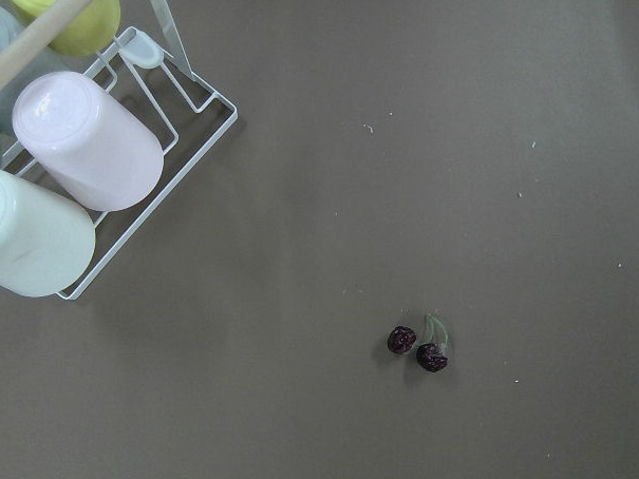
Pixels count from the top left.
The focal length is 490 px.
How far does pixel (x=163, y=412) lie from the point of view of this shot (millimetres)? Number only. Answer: 418
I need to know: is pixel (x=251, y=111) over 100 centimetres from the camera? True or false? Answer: false
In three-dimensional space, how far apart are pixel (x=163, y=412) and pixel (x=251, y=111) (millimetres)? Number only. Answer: 284
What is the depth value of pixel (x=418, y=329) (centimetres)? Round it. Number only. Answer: 45
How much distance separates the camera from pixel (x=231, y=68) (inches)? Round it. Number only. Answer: 19
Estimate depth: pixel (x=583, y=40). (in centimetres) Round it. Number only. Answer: 51
